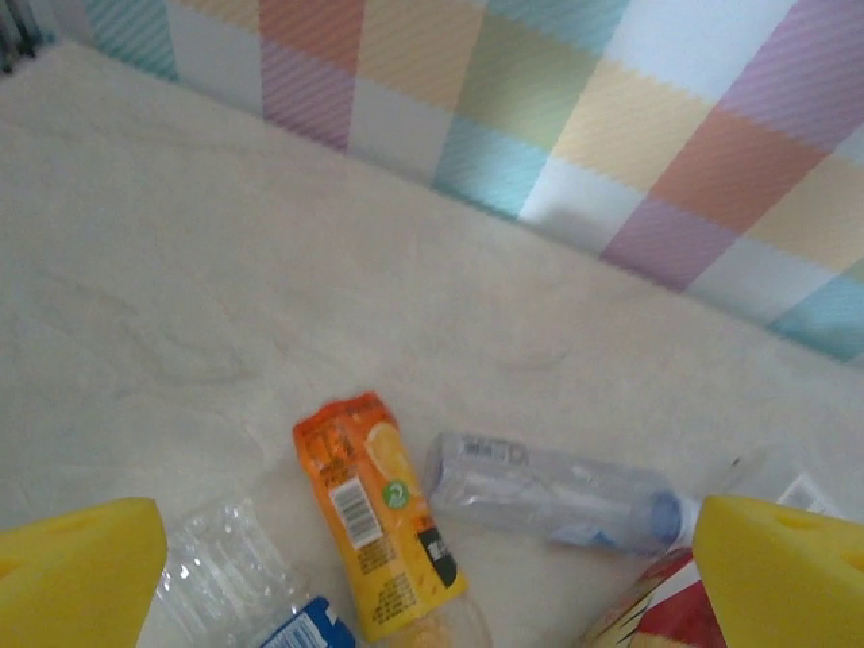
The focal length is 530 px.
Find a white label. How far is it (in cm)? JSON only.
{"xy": [348, 498], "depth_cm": 28.7}
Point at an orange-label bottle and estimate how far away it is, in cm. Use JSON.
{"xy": [402, 573], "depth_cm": 27.0}
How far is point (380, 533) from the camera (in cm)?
27.9
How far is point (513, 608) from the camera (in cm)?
32.8
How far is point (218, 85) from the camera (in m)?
0.494
